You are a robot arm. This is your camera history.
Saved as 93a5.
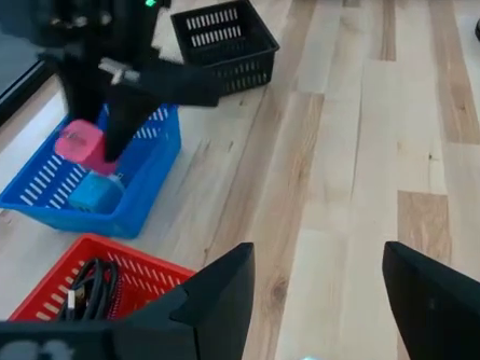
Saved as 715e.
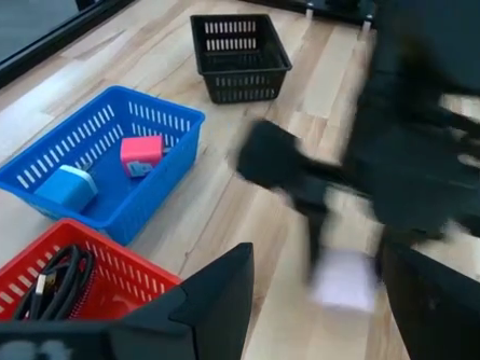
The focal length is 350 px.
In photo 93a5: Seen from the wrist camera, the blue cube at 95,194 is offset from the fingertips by 19 cm left.
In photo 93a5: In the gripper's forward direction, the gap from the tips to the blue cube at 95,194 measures 20 cm.
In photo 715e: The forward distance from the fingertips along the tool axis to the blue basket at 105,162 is 26 cm.
